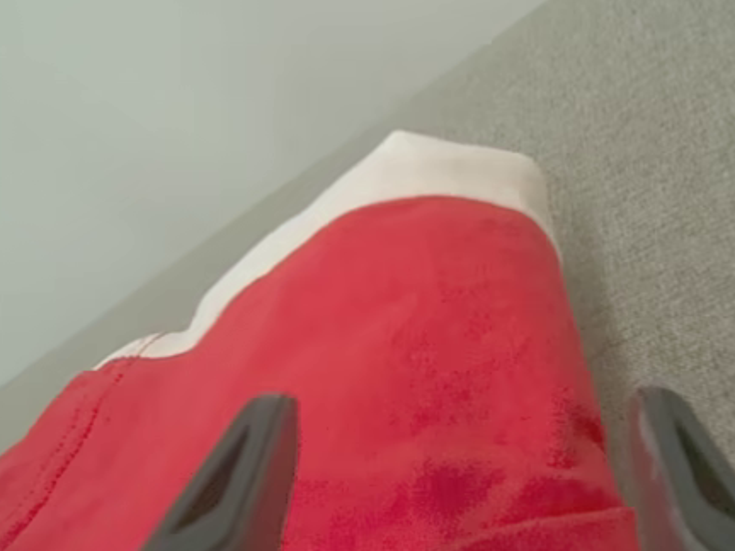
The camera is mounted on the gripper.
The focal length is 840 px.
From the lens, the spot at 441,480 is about 0.14 m away.
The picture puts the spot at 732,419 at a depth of 0.14 m.
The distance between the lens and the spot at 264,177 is 0.63 m.
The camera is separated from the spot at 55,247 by 0.70 m.
